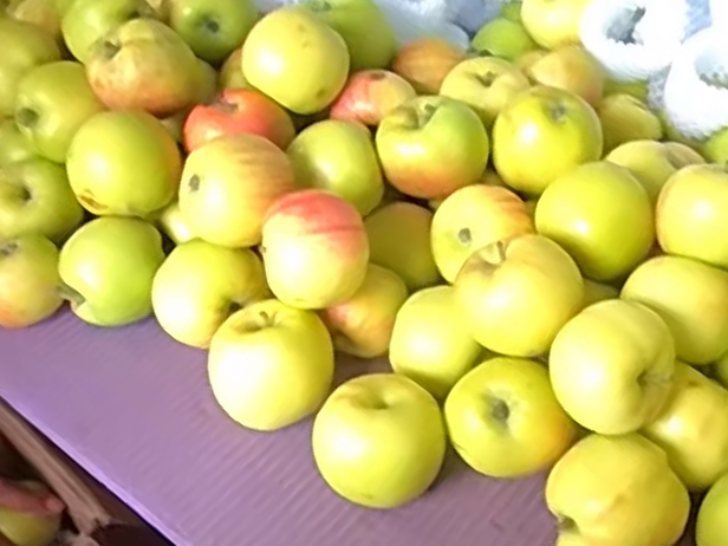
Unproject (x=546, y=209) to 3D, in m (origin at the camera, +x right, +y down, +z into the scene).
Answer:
(0.101, -0.035, 0.473)

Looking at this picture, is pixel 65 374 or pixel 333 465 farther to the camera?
pixel 65 374

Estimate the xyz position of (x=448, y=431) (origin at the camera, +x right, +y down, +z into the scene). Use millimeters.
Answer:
(43, 80, 434)

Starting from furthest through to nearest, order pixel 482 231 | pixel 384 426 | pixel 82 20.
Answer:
1. pixel 82 20
2. pixel 482 231
3. pixel 384 426

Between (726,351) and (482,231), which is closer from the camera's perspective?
(726,351)

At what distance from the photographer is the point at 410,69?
23.90 inches

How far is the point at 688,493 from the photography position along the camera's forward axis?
1.342 ft

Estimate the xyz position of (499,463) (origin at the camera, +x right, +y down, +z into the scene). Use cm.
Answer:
(6.7, 9.4, 42.4)

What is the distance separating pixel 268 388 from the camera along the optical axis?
0.450 m

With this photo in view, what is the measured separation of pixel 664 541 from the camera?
0.388m

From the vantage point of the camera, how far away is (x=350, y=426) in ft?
1.383

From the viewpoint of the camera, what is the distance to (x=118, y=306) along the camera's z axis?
0.531m

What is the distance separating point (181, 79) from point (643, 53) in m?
0.336

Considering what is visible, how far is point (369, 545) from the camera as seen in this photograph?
43.0cm

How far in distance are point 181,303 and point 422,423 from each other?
0.165m

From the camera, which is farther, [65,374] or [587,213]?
[65,374]

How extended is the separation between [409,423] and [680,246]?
0.166 m

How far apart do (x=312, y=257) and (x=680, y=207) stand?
0.627 feet

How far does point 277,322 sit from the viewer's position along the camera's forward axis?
18.56 inches

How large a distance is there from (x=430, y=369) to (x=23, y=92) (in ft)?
1.060

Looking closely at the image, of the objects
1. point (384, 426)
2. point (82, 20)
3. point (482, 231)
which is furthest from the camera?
point (82, 20)

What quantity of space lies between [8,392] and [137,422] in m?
0.092

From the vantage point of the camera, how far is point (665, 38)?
61.4 centimetres
